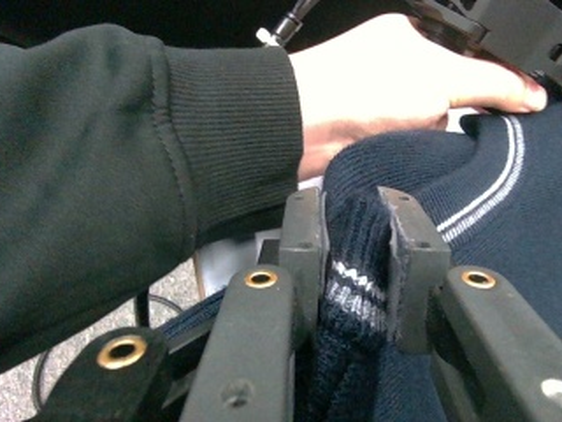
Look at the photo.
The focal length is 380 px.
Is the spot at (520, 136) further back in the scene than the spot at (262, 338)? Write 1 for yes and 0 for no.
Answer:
1
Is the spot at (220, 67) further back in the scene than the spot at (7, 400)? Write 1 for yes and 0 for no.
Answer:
0
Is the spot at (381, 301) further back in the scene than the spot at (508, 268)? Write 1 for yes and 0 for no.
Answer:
0
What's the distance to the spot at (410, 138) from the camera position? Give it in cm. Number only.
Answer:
16.5
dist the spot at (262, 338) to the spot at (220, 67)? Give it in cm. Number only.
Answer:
12.9
